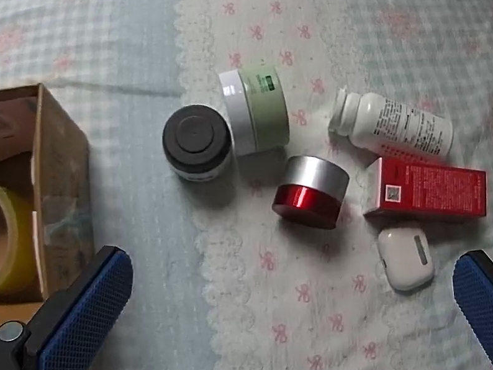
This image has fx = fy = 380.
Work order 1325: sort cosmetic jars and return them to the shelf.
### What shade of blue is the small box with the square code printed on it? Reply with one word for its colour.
Red

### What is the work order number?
The work order number is 1325.

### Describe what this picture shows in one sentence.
Several small jars, a white bottle, a small box and a white case lie on a patterned cloth, with a cardboard box holding a roll of yellow tape at the left and gripper fingers at the lower edges.

### What's the camera's distance to the green jar located at (257, 108) in cm? Reply in plain English.
I'd say 27.4 cm.

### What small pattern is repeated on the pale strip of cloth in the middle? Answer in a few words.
Small pink bows

### Need depth of the red carton located at (428, 193) from the camera. (in cm) Reply in plain English.
The camera is 29.4 cm from the red carton located at (428, 193).

